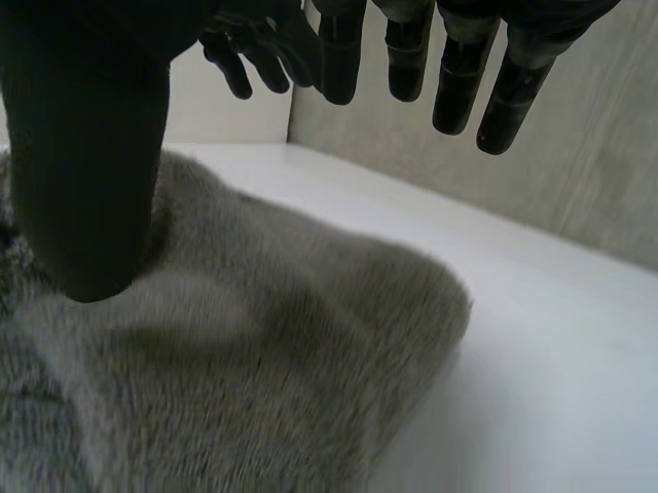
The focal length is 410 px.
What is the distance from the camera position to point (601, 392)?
9.81 inches

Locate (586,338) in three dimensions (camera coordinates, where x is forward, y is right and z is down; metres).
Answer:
(0.308, 0.200, 0.073)

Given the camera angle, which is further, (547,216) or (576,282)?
(547,216)

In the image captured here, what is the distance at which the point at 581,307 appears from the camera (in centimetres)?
35.7

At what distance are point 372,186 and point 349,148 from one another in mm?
159

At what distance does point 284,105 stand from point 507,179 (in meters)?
0.47

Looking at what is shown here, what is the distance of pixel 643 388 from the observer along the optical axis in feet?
0.85

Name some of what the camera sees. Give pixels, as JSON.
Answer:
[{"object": "cloth", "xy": [279, 350]}]

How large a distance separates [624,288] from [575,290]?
74 mm

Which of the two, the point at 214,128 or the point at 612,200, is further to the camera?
the point at 214,128

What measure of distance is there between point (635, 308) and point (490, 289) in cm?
14.1

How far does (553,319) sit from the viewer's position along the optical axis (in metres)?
0.33

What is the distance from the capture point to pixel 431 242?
461 mm

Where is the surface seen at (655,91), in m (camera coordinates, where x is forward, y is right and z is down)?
(0.452, 0.372, -0.171)

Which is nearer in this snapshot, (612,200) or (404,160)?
(612,200)

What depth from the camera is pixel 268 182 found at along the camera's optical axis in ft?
1.94

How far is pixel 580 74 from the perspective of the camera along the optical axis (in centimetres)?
49.8

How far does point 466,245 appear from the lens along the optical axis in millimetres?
465
